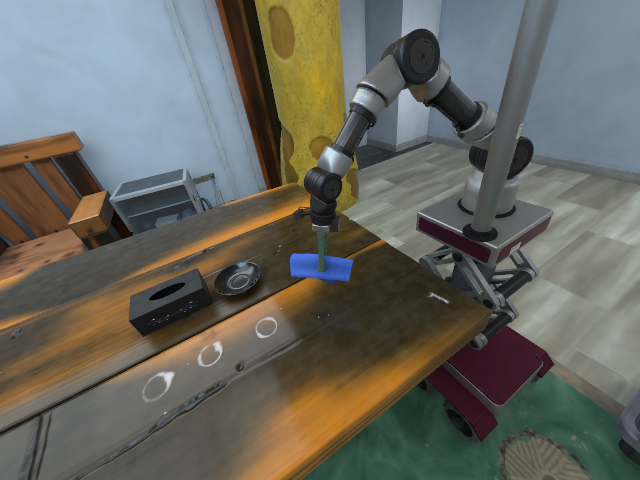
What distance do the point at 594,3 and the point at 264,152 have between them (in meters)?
3.442

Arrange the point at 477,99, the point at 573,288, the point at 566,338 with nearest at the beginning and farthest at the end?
1. the point at 566,338
2. the point at 573,288
3. the point at 477,99

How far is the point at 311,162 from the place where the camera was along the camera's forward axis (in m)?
2.488

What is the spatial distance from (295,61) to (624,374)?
2.813 m

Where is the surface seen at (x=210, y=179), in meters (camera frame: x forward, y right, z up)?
(2.949, -1.276, 0.705)

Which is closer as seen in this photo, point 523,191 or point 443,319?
point 443,319

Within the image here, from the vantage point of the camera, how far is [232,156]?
2969 mm

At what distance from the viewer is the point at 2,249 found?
2.118 m

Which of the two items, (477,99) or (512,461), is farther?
(477,99)

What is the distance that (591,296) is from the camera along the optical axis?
1.577m

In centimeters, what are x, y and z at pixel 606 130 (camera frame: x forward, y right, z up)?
(254.5, 288.2, 110.1)

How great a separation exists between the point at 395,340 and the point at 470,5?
428.3cm

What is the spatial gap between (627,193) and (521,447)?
2.795 m

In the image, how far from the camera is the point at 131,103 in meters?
2.318

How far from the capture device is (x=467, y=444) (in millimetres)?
1087

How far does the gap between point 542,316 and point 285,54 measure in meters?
2.605

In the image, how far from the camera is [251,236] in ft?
4.035

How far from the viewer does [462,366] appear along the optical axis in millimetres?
1087

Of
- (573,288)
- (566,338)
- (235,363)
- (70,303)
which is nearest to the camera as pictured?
(235,363)

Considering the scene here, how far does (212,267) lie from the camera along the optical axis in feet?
3.521

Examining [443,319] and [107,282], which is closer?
[443,319]

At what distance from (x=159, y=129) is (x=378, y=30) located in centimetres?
319.7

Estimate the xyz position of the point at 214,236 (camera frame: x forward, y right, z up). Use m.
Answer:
(1.275, -0.532, 0.018)
